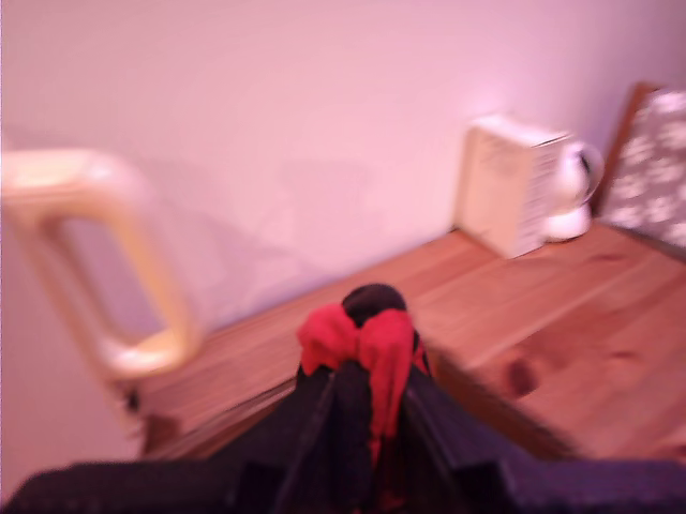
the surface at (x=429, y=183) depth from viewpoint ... 22 inches.
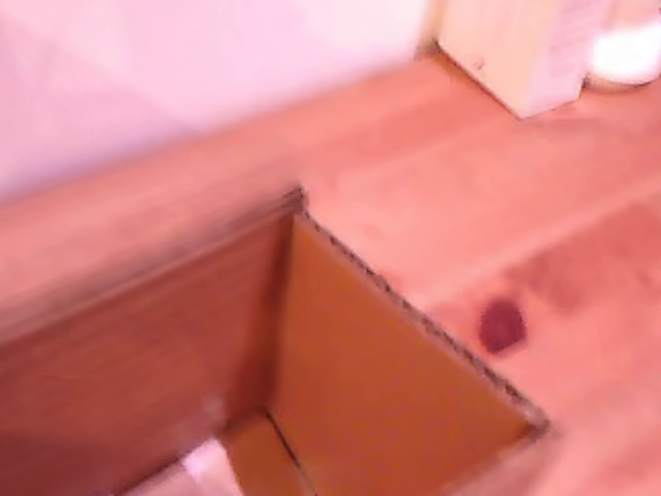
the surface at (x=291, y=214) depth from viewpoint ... 12 inches.
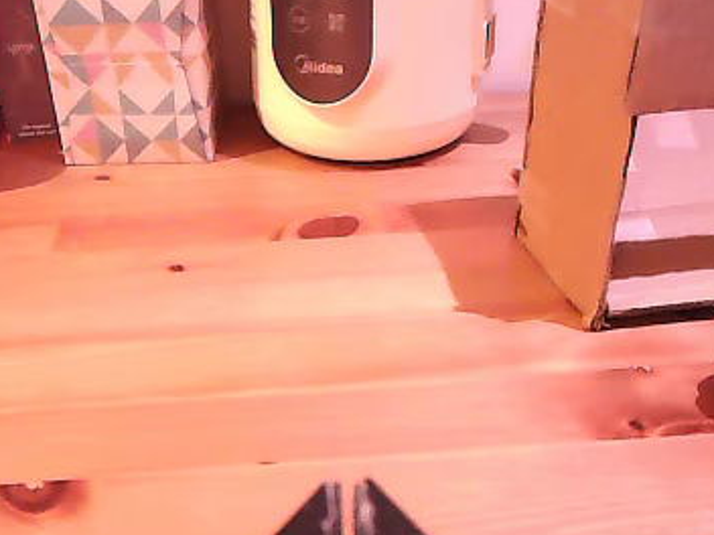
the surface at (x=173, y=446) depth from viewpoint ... 14 inches.
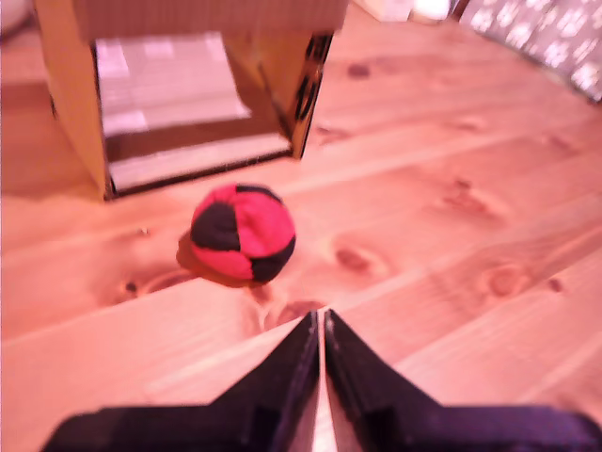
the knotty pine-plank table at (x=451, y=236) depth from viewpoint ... 13 inches.
